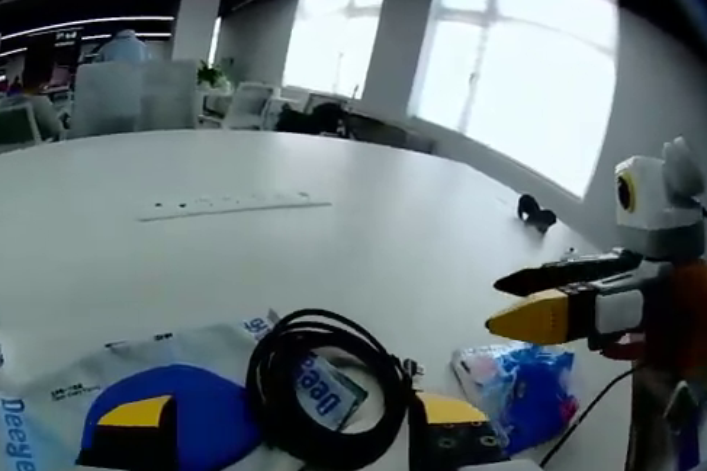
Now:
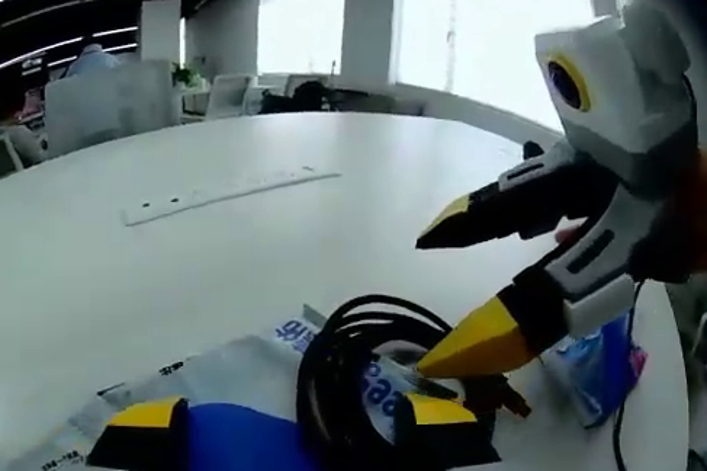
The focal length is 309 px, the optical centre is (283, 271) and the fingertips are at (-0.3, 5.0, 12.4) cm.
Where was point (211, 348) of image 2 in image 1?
[195, 327]
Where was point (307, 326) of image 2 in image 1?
[267, 324]
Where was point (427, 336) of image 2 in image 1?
[360, 348]
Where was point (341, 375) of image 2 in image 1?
[275, 364]
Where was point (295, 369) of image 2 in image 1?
[250, 353]
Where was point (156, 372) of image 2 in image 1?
[151, 337]
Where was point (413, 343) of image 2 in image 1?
[345, 351]
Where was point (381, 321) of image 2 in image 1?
[322, 331]
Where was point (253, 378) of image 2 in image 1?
[221, 354]
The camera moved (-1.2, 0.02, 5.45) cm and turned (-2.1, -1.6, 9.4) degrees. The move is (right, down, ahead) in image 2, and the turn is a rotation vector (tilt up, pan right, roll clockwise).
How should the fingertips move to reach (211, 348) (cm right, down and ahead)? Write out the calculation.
Match in image 1: (195, 327)
Lens distortion: small
With the camera's turn undone = (195, 327) rotated by (2.1, 1.6, -9.4) degrees = (214, 328)
Parallax in y = 328 - 348 = -20 px
Pixels from centre = 328 - 271 = 57 px
Depth = (focal length * move down - pixels from centre * move ahead) / parallax = (309 * 0.02 - 57 * 5.45) / (-20) = (6.18 - 310.65) / (-20) = -304.47 / (-20) = 15.2 cm
Right of the camera ≈ -3.7 cm
Down from the camera ≈ 3.9 cm
Offset = (right, down, depth) - fingertips = (-3.7, 3.9, 15.2) - (-0.3, 5.0, 12.4) = (-3.4, -1.1, 2.8) cm
Is that point where the fingertips would close? no
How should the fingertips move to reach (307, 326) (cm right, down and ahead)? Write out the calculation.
Match in image 1: (267, 324)
Lens distortion: small
With the camera's turn undone = (267, 324) rotated by (2.1, 1.6, -9.4) degrees = (284, 314)
Parallax in x = 284 - 307 = -23 px
Pixels from centre = 284 - 283 = 1 px
Depth = (focal length * move right - pixels from centre * move ahead) / parallax = (309 * (-1.2) - 1 * 5.45) / (-23) = (-370.8 - 5.45) / (-23) = -376.25 / (-23) = 16.4 cm
Right of the camera = (x - centre x) * depth / focal length = (307 - 283) * 16.4 / 309 = 1.3 cm
Down from the camera = (y - centre y) * depth / focal length = (326 - 271) * 16.4 / 309 = 2.9 cm
Offset = (right, down, depth) - fingertips = (1.3, 2.9, 16.4) - (-0.3, 5.0, 12.4) = (1.6, -2.1, 4.0) cm
Is that point where the fingertips would close? no
